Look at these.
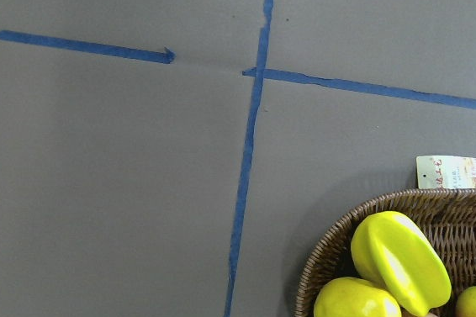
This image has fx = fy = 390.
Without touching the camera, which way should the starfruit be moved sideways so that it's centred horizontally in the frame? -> left
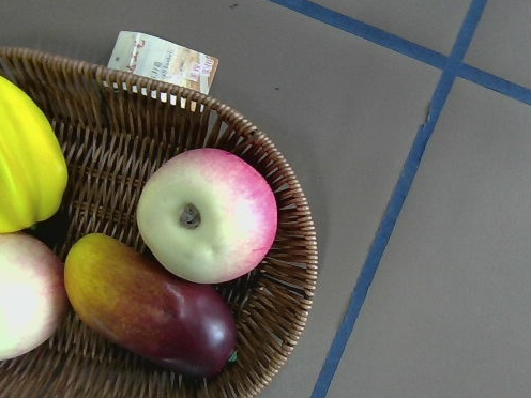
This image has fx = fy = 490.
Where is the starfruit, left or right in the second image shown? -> left
